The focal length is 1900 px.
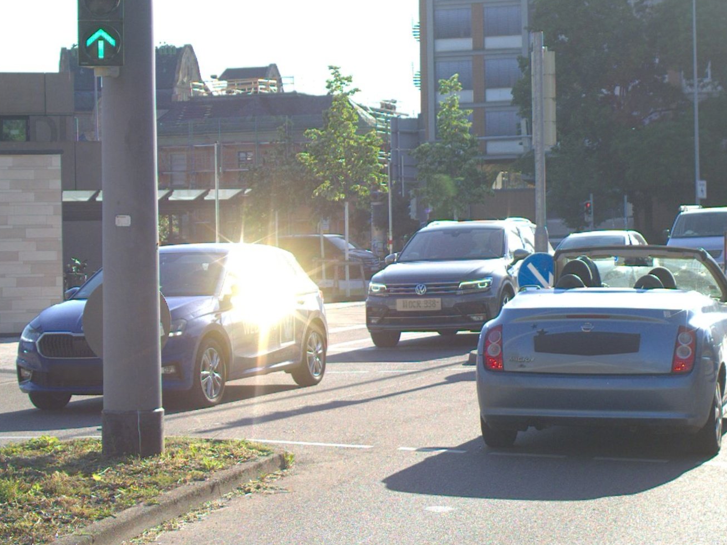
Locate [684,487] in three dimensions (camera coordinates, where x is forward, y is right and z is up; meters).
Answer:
(11.50, 1.94, -1.29)

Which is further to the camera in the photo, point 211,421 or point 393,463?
point 211,421

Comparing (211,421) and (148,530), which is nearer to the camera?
(148,530)

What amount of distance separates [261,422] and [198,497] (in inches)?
198

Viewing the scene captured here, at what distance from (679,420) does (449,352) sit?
39.7 ft

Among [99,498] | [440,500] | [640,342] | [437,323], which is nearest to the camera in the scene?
[99,498]

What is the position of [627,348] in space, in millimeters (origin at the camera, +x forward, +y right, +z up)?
(12167, 1691, -483)

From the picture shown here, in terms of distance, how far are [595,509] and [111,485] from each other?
2.67 m

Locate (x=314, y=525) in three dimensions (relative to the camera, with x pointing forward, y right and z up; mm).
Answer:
(9864, -254, -1300)

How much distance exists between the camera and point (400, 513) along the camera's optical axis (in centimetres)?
1038

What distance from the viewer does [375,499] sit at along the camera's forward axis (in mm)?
10847

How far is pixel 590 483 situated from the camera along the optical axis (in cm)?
1163

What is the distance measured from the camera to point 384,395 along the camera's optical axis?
1759 centimetres

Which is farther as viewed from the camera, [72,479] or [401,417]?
[401,417]

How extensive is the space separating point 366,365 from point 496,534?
12.3m

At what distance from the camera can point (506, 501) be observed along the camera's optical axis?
10.8 metres

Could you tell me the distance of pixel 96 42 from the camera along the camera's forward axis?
11.1 meters

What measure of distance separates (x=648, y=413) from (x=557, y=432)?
26.8 inches

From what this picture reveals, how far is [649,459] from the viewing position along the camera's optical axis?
1269cm

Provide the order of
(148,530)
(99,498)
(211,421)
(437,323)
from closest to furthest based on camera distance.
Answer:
(148,530), (99,498), (211,421), (437,323)

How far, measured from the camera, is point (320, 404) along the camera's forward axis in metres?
16.7

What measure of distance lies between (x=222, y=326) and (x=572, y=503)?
6.44 m

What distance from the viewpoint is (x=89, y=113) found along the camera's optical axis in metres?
67.3
